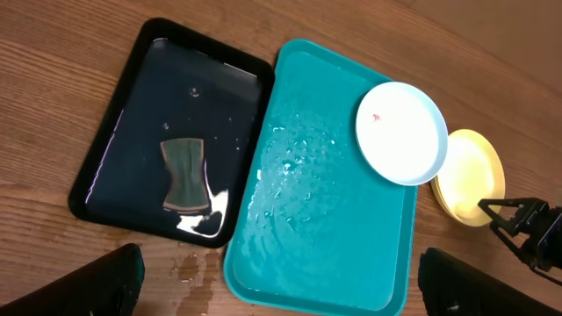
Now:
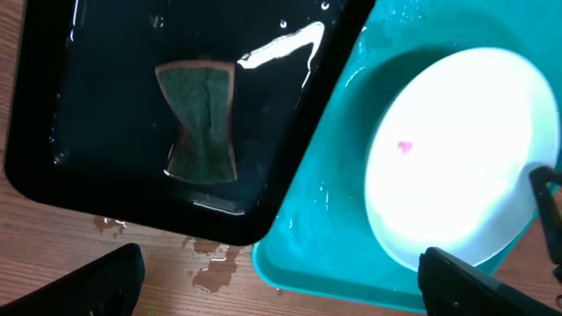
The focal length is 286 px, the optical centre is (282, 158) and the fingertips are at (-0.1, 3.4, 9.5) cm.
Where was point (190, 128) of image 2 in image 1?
[179, 173]
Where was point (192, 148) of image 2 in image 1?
[180, 185]
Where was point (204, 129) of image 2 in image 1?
[188, 173]
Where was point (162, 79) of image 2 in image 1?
[164, 146]
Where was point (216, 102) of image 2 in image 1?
[194, 157]
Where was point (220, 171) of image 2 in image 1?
[198, 200]
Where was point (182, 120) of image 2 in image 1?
[174, 171]
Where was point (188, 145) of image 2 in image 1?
[177, 184]
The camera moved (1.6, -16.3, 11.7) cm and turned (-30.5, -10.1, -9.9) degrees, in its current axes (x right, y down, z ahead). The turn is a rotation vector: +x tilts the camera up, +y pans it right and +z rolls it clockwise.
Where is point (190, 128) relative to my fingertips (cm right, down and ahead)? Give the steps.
In image 1: (179, 173)
Lens distortion: small
Without the rotation = (179, 173) rotated by (30.5, 10.1, 9.9) degrees = (237, -3)
Disparity in y = -3 - 128 = -131 px
Pixels from centre = -3 - 158 = -161 px
Depth = (focal length × move down - pixels from centre × move ahead) / disparity = (286 × (-16.3) - (-161) × 11.7) / (-131) = (-4661.8 - (-1883.7)) / (-131) = -2778.1 / (-131) = 21.2 cm
Right of the camera = (x - centre x) × depth / focal length = (190 - 282) × 21.2 / 286 = -6.8 cm
Down from the camera = (y - centre y) × depth / focal length = (128 - 158) × 21.2 / 286 = -2.2 cm
From the fingertips = (right, down, depth) - fingertips = (-6.8, -2.2, 21.2) - (-0.1, 3.4, 9.5) = (-6.7, -5.6, 11.7) cm
Between the fingers? no
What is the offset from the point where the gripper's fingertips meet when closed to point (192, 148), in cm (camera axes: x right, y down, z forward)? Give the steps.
In image 1: (180, 185)
Lens distortion: small
Without the rotation = (180, 185) rotated by (30.5, 10.1, 9.9) degrees = (238, 11)
Disparity in y = 11 - 148 = -137 px
Pixels from centre = 11 - 158 = -147 px
Depth = (focal length × move down - pixels from centre × move ahead) / disparity = (286 × (-16.3) - (-147) × 11.7) / (-137) = (-4661.8 - (-1719.9)) / (-137) = -2941.9 / (-137) = 21.5 cm
Right of the camera = (x - centre x) × depth / focal length = (192 - 282) × 21.5 / 286 = -6.8 cm
Down from the camera = (y - centre y) × depth / focal length = (148 - 158) × 21.5 / 286 = -0.8 cm
From the fingertips = (right, down, depth) - fingertips = (-6.8, -0.8, 21.5) - (-0.1, 3.4, 9.5) = (-6.7, -4.2, 12.0) cm
Between the fingers? no
